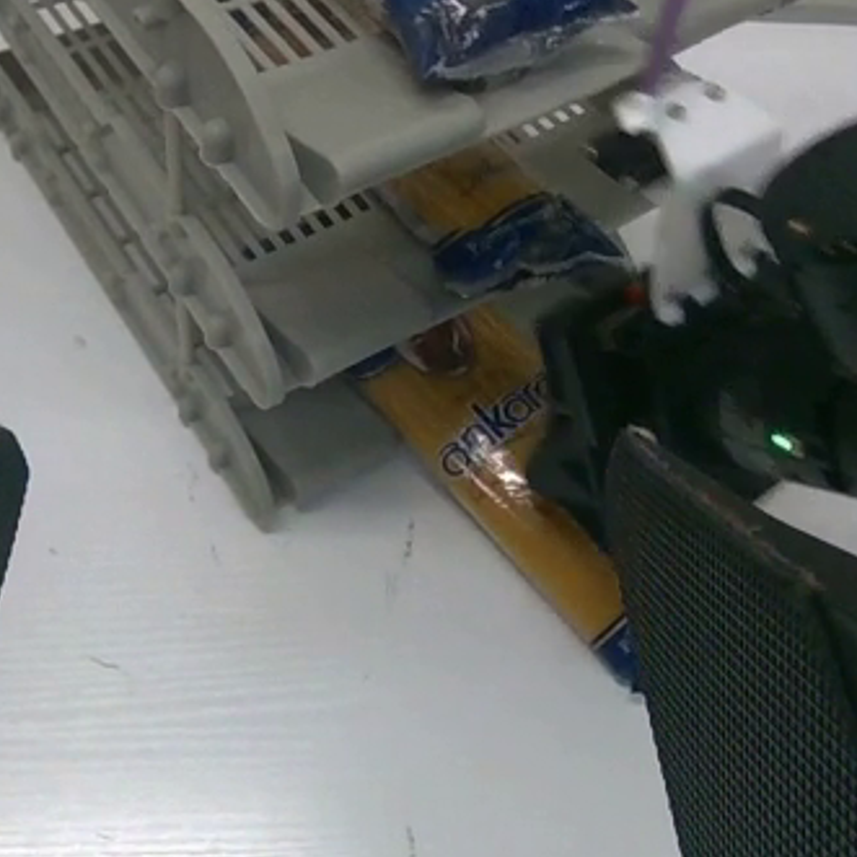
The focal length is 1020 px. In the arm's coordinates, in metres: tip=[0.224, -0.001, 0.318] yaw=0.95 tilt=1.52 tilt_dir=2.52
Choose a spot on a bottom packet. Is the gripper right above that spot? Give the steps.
Bottom packet: at (462, 389)
Spot straight below the gripper: (259, 847)
Gap right in the picture ≈ 0.083 m
Gap up in the picture ≈ 0.196 m
Picture right, in the arm's axes = (cos(yaw), sin(yaw)) = (cos(0.95), sin(0.95)) = (0.582, 0.813)
Picture up, in the arm's axes = (-sin(yaw), cos(yaw)) = (-0.813, 0.582)
Move = gap right · picture right + gap up · picture up = 0.083 · (0.582, 0.813) + 0.196 · (-0.813, 0.582) = (-0.111, 0.182) m
New position = tip + move = (0.224, -0.001) + (-0.111, 0.182) = (0.113, 0.181) m
Distance to move = √((-0.111)² + 0.182²) = 0.213 m
Lined up (within 0.02 m)? 0.213 ≥ 0.02, so no
